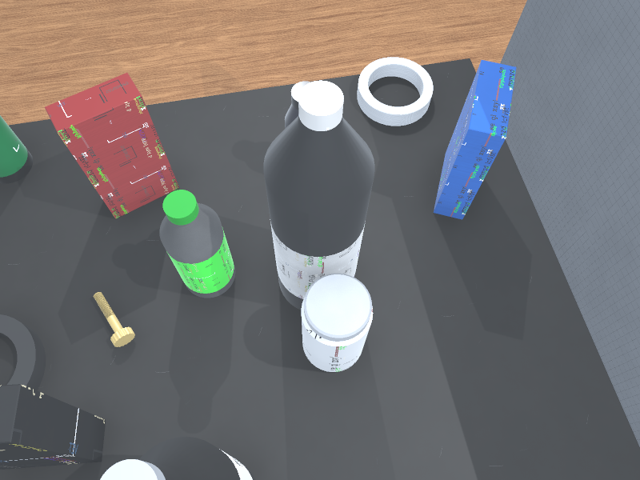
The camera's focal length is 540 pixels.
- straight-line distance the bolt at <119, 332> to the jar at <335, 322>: 9.9 in
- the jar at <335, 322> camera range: 18.7 in
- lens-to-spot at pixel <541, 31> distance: 27.9 in
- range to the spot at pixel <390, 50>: 66.9 in
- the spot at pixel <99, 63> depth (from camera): 65.1 in
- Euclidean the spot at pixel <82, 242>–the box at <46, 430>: 10.8 in
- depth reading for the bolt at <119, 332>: 22.7 in
